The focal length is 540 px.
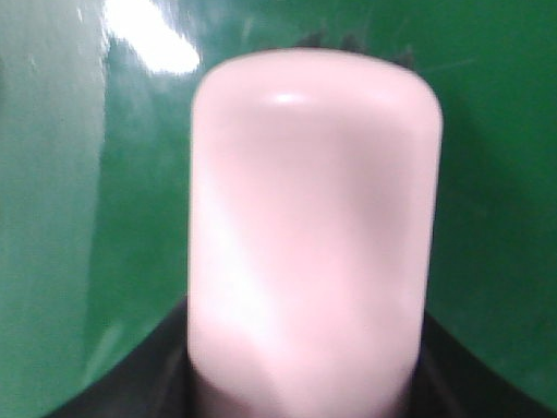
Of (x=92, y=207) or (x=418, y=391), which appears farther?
(x=92, y=207)

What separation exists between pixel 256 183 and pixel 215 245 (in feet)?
0.044

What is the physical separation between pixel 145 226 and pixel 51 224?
34 millimetres

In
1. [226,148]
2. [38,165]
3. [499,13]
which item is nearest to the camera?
[226,148]

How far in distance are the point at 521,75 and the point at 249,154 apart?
0.128 m

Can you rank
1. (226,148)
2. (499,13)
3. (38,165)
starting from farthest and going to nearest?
(38,165) > (499,13) > (226,148)

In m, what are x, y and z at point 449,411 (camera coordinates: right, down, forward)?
(0.027, 0.031, 0.084)

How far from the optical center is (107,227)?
201mm

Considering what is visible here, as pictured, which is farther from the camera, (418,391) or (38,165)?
(38,165)

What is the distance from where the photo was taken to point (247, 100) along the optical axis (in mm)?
84

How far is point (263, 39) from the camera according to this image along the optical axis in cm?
17.6

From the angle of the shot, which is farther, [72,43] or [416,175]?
[72,43]

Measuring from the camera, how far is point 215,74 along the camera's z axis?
0.092 metres

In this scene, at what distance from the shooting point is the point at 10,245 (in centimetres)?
20.5

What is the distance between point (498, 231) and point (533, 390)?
0.226 feet

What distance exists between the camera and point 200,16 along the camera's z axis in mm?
175

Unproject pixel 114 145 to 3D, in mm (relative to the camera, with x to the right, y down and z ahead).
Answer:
(-57, -22, 191)

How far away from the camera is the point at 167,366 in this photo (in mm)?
92

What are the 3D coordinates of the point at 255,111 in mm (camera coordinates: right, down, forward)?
(-3, -15, 83)

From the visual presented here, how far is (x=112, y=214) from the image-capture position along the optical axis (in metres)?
0.199

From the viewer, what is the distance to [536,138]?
0.590 ft

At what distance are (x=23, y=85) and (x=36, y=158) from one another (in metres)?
0.025

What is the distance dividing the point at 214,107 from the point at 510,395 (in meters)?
0.064
